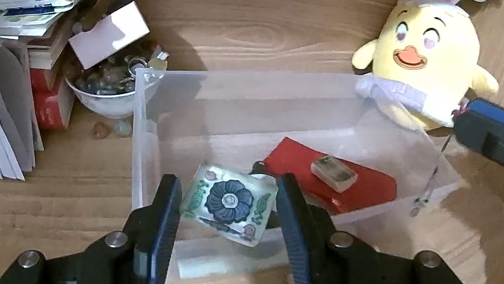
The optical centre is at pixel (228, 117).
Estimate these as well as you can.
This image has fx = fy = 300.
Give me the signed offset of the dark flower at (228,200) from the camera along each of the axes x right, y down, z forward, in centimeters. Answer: (0.0, 3.7, 11.6)
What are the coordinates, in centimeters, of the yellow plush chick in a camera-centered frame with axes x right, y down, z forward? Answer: (23.3, -6.3, 30.1)
